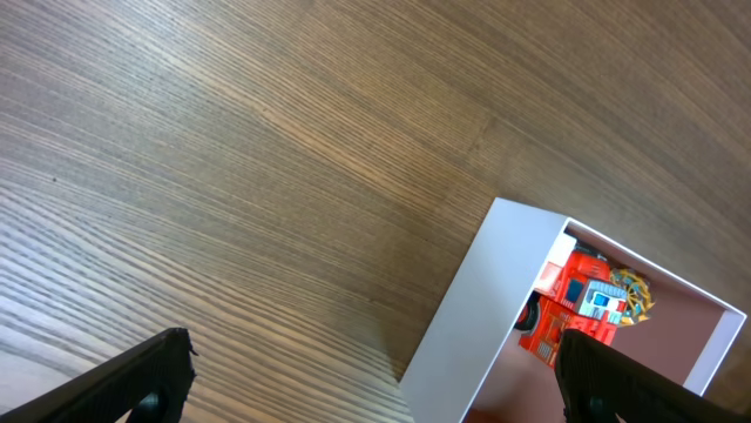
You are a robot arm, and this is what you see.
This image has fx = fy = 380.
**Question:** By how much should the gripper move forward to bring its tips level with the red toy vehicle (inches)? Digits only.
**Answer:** 6.2

